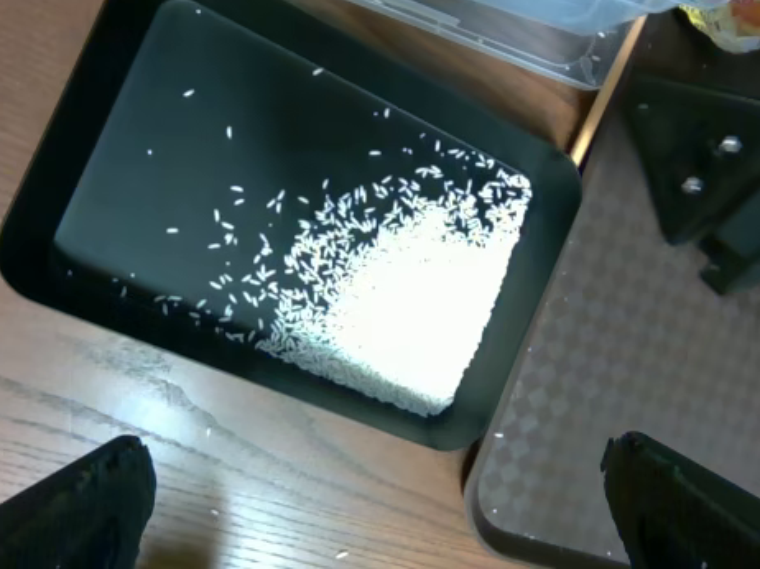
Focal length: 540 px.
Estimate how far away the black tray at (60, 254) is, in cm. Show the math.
Physical size ~ 30.0 cm
Edge pixels: (58, 107), (534, 306)
Apparent size = sqrt((534 - 58)**2 + (306 - 107)**2) = 516 px
Depth = focal length * physical size / apparent size = 540 * 30.0 / 516 = 31.4 cm
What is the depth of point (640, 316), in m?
0.371
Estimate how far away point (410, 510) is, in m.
0.346
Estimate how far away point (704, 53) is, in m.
0.369
